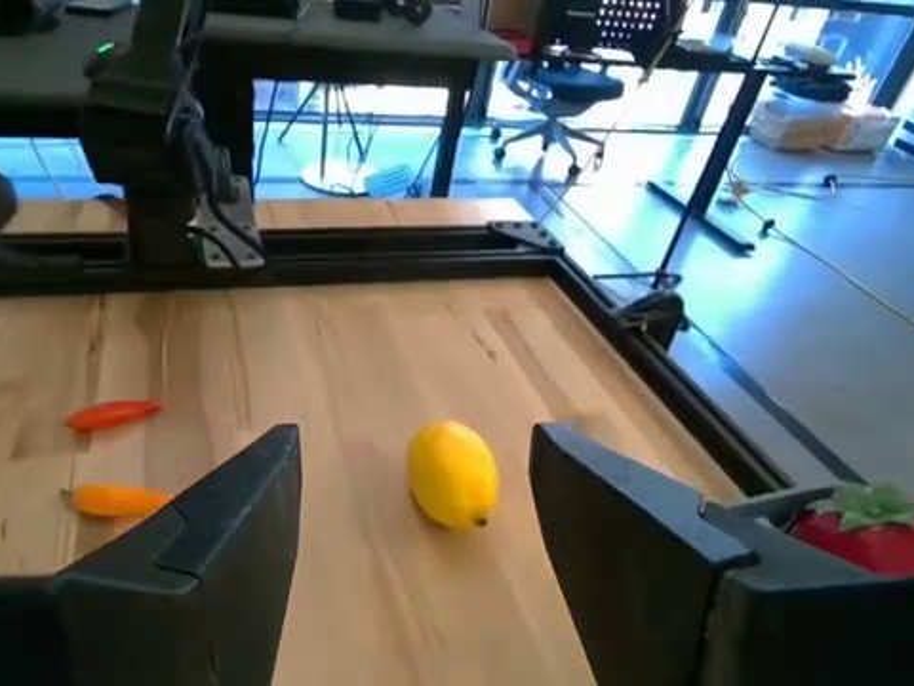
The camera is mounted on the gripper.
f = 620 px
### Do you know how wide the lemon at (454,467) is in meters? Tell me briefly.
Maybe 0.048 metres.

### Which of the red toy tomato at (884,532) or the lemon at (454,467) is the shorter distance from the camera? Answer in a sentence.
The red toy tomato is the nearer one.

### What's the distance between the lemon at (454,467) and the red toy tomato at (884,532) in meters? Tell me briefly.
Around 0.189 metres.

